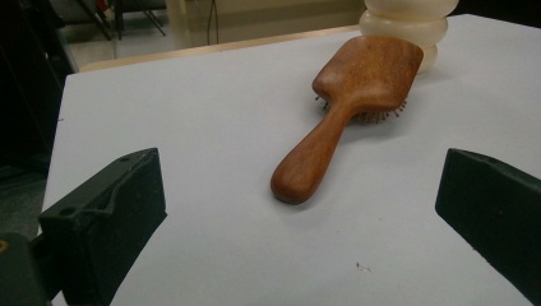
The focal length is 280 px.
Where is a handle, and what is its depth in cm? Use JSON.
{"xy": [299, 172], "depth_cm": 18.2}
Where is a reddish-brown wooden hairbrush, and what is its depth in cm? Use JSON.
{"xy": [363, 82], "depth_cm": 24.2}
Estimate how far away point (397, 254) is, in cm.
15.5
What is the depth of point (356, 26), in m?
0.609
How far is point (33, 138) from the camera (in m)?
1.118
